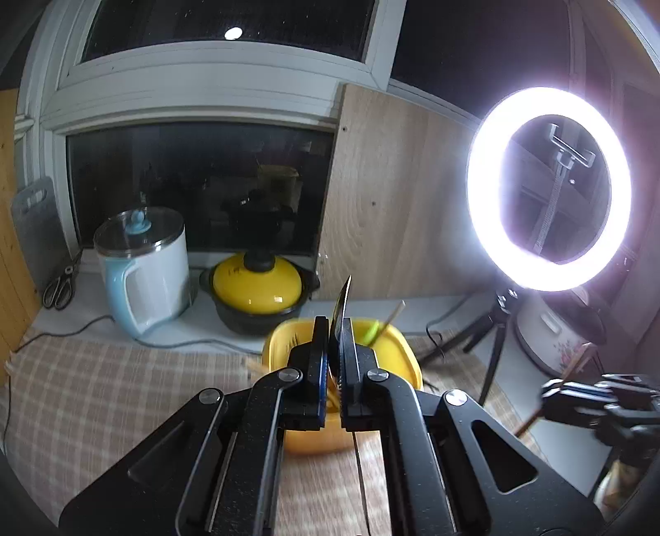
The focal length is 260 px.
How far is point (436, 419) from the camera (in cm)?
6.3
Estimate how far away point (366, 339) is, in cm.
25.6
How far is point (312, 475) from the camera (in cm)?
21.4
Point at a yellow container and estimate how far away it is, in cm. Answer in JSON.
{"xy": [395, 356], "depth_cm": 25.1}
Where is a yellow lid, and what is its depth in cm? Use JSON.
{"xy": [264, 289], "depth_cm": 35.4}
